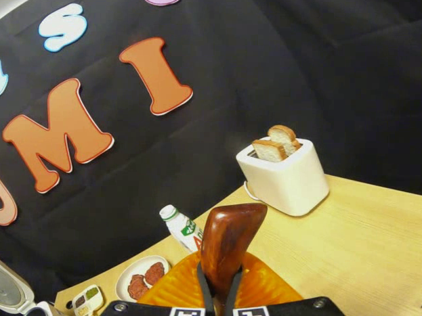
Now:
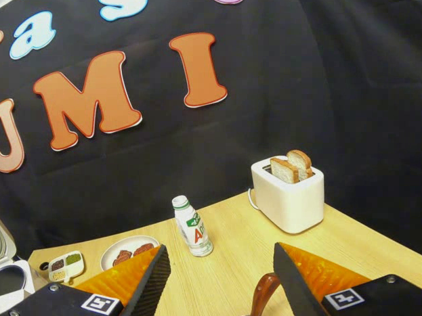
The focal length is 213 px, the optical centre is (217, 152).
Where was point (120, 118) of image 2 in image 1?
[92, 145]
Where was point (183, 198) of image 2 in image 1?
[170, 208]
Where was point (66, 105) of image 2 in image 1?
[37, 145]
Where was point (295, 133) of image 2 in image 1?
[275, 113]
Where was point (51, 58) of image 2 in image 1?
[11, 103]
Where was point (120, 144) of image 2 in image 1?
[102, 170]
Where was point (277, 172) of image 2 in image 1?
[263, 155]
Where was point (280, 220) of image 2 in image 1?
[283, 204]
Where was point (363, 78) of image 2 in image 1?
[324, 39]
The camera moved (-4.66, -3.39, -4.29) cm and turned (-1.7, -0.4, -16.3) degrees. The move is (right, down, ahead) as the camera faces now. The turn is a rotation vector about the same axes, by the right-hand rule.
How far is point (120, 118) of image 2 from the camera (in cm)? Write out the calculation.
In image 1: (92, 145)
Lens distortion: too large to triangulate
Depth: about 66.1 cm
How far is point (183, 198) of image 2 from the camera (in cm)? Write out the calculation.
In image 1: (170, 208)
Lens distortion: too large to triangulate
Depth: about 47.1 cm
